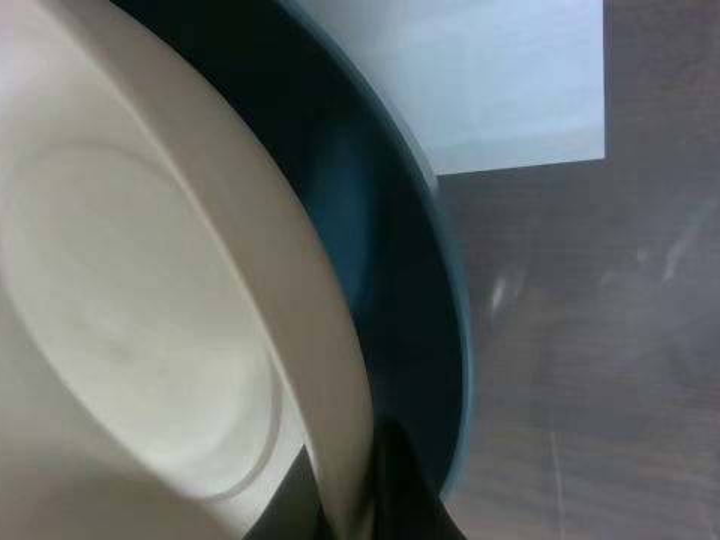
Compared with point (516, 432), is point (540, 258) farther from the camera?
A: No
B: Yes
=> A
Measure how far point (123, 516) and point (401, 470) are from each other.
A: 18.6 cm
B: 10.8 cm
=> B
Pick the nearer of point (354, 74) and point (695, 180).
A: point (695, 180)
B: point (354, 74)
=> A
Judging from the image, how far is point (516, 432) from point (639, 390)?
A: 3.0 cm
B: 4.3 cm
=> B
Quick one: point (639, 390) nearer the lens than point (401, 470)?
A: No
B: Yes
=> A
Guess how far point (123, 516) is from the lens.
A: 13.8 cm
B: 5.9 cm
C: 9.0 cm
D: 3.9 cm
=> A
